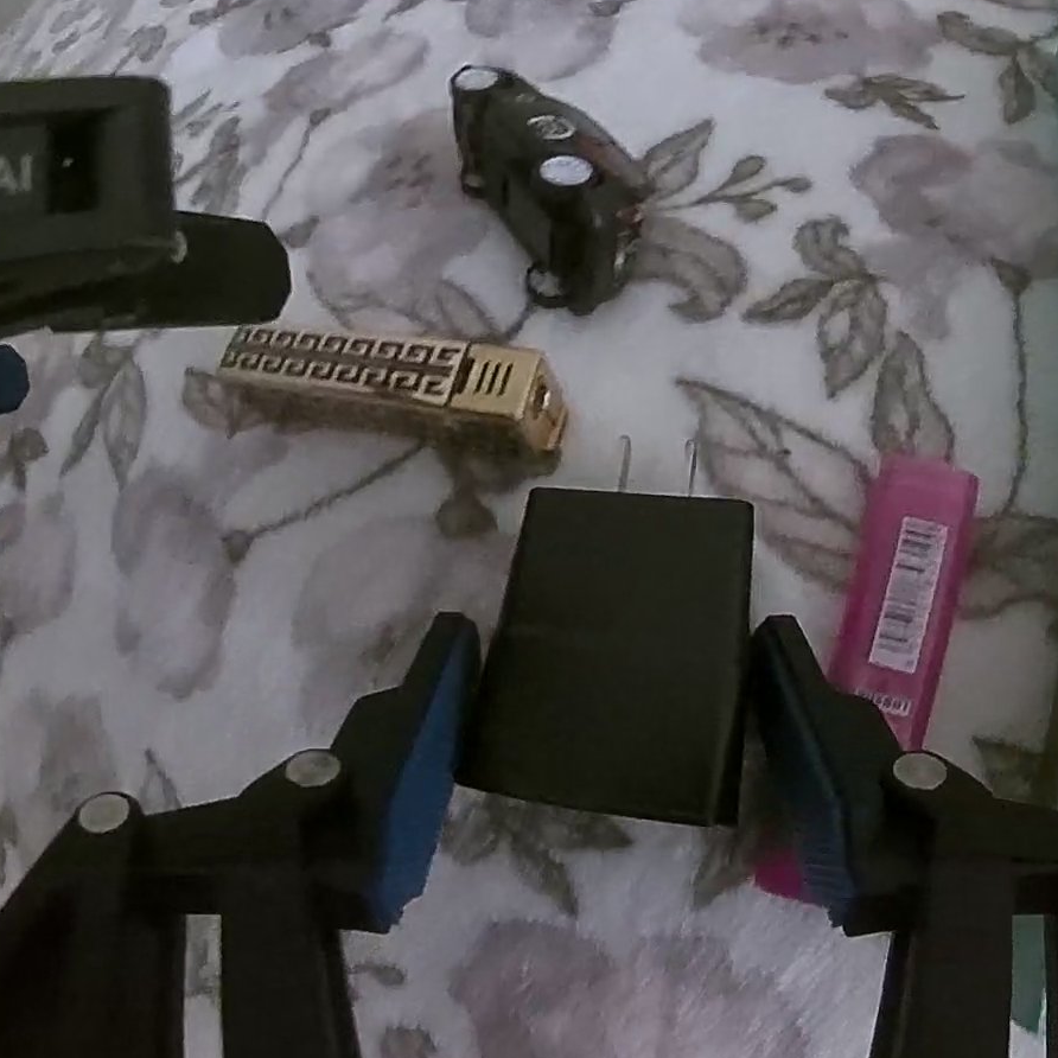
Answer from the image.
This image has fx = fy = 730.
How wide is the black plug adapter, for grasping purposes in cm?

4 cm.

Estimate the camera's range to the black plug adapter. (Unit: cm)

9 cm.

